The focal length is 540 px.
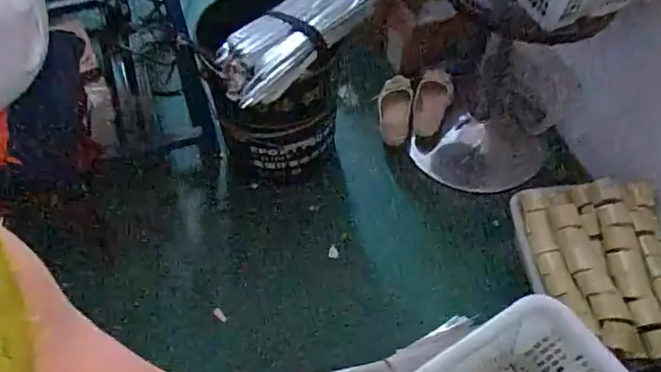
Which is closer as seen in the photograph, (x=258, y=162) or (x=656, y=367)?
(x=656, y=367)

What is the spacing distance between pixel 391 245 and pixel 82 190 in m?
0.74

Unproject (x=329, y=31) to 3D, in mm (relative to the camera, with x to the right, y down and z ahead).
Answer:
(-2, -288, 1015)

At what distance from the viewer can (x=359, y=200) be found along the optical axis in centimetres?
131.5

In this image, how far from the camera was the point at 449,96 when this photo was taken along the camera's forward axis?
4.295 ft

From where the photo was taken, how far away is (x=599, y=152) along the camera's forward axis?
1.32 m

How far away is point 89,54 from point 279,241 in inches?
26.77

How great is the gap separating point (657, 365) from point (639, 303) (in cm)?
10.7

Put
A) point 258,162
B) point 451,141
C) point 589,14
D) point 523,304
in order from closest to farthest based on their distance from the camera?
point 523,304, point 589,14, point 258,162, point 451,141

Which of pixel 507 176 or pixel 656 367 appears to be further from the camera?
pixel 507 176

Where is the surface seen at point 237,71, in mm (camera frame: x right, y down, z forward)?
(-160, -197, 926)

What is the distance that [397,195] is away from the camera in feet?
4.32

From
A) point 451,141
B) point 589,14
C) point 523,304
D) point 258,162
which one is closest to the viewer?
point 523,304

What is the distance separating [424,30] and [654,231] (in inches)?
24.61

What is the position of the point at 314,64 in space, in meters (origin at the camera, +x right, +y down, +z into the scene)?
(-0.028, -0.216, 0.967)

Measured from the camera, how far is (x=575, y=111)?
1272mm

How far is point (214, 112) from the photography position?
44.43 inches

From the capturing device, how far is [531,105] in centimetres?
128.2

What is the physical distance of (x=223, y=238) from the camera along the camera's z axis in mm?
1276

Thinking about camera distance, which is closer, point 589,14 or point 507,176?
point 589,14

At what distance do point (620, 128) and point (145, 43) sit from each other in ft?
3.85

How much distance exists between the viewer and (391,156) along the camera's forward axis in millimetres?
1325

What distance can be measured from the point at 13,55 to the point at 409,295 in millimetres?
944
